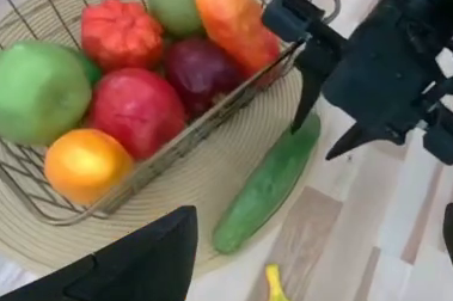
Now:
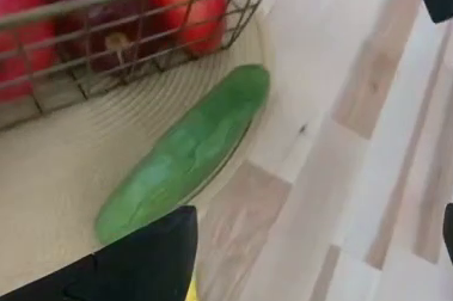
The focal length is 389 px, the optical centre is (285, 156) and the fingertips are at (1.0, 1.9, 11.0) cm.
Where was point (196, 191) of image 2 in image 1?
[273, 211]
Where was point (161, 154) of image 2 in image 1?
[251, 188]
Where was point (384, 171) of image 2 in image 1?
[415, 186]
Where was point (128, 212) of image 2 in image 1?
[232, 229]
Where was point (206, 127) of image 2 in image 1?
[278, 166]
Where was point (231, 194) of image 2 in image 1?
[298, 211]
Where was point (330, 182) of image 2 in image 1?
[372, 198]
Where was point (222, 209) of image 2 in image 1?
[293, 223]
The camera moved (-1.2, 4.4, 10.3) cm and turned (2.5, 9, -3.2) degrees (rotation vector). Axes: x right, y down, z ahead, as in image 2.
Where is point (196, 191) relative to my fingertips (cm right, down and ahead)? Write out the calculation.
Same point in image 1: (273, 211)
Lens distortion: small
With the camera's turn undone = (273, 211) rotated by (-2.5, -9, 3.2) degrees = (207, 227)
Parallax in y = 227 - 191 = 36 px
Pixels from centre = 227 - 156 = 71 px
Depth = (focal length * move down - pixels from centre * move ahead) / parallax = (389 * 4.4 - 71 * 10.3) / 36 = (1711.6 - 731.3) / 36 = 980.3 / 36 = 27.2 cm
Right of the camera = (x - centre x) * depth / focal length = (196 - 285) * 27.2 / 389 = -6.2 cm
Down from the camera = (y - centre y) * depth / focal length = (191 - 156) * 27.2 / 389 = 2.4 cm
From the fingertips = (right, down, depth) - fingertips = (-6.2, 2.4, 27.2) - (1.0, 1.9, 11.0) = (-7.2, 0.5, 16.2) cm
Between the fingers? no
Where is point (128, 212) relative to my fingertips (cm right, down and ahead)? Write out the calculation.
Same point in image 1: (232, 229)
Lens distortion: small
With the camera's turn undone = (232, 229) rotated by (-2.5, -9, 3.2) degrees = (162, 245)
Parallax in x = 162 - 128 = 34 px
Pixels from centre = 162 - 285 = -123 px
Depth = (focal length * move right - pixels from centre * move ahead) / parallax = (389 * (-1.2) - (-123) * 10.3) / 34 = (-466.8 - (-1266.9)) / 34 = 800.1 / 34 = 23.5 cm
Right of the camera = (x - centre x) * depth / focal length = (128 - 285) * 23.5 / 389 = -9.5 cm
Down from the camera = (y - centre y) * depth / focal length = (212 - 156) * 23.5 / 389 = 3.4 cm
From the fingertips = (right, down, depth) - fingertips = (-9.5, 3.4, 23.5) - (1.0, 1.9, 11.0) = (-10.5, 1.5, 12.5) cm
Between the fingers? no
